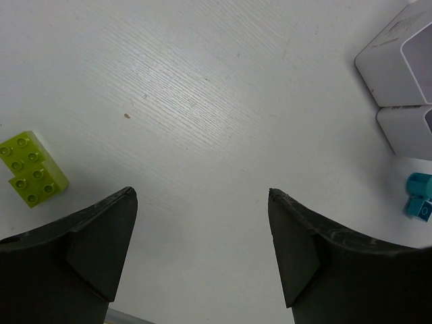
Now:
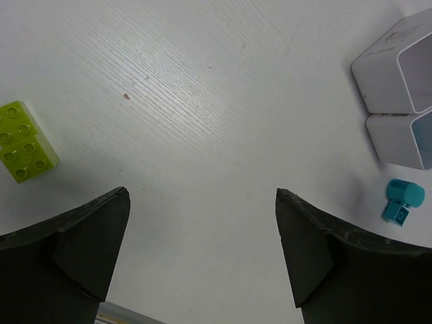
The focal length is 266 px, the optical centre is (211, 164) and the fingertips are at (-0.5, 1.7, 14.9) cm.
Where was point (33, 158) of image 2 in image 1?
[42, 183]
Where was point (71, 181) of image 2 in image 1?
[81, 201]
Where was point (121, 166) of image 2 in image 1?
[127, 183]
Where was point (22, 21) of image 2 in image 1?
[25, 56]
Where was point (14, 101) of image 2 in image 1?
[23, 132]
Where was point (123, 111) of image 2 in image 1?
[124, 130]
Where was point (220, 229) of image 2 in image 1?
[230, 236]
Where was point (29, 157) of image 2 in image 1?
[38, 183]
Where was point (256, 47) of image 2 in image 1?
[251, 54]
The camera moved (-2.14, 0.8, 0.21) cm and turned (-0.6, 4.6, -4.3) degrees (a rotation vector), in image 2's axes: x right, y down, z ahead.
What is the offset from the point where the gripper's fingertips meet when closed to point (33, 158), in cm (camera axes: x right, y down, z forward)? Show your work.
In image 1: (42, 183)
Lens distortion: small
Without the rotation = (42, 183) rotated by (0.6, -4.6, 4.3) degrees = (10, 167)
Shift in x = 10 - 33 = -23 px
Pixels from centre = 10 - 211 = -201 px
Depth = (focal length * move right - pixels from centre * move ahead) / shift = (266 * (-2.14) - (-201) * 0.21) / (-23) = (-569.24 - (-42.21)) / (-23) = -527.03 / (-23) = 22.9 cm
Right of the camera ~ -15.5 cm
Down from the camera ~ -0.6 cm
From the fingertips = (right, down, depth) - fingertips = (-15.5, -0.6, 22.9) - (-0.5, 1.7, 14.9) = (-15.0, -2.3, 8.0) cm
Between the fingers? no
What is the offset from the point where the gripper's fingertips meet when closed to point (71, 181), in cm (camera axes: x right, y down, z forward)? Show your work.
In image 1: (81, 201)
Lens distortion: small
Without the rotation = (81, 201) rotated by (0.6, -4.6, 4.3) degrees = (51, 189)
Shift in x = 51 - 71 = -20 px
Pixels from centre = 51 - 211 = -160 px
Depth = (focal length * move right - pixels from centre * move ahead) / shift = (266 * (-2.14) - (-160) * 0.21) / (-20) = (-569.24 - (-33.6)) / (-20) = -535.64 / (-20) = 26.8 cm
Right of the camera = (x - centre x) * depth / focal length = (71 - 211) * 26.8 / 266 = -14.1 cm
Down from the camera = (y - centre y) * depth / focal length = (181 - 164) * 26.8 / 266 = 1.7 cm
From the fingertips = (right, down, depth) - fingertips = (-14.1, 1.7, 26.8) - (-0.5, 1.7, 14.9) = (-13.6, 0.0, 11.9) cm
Between the fingers? no
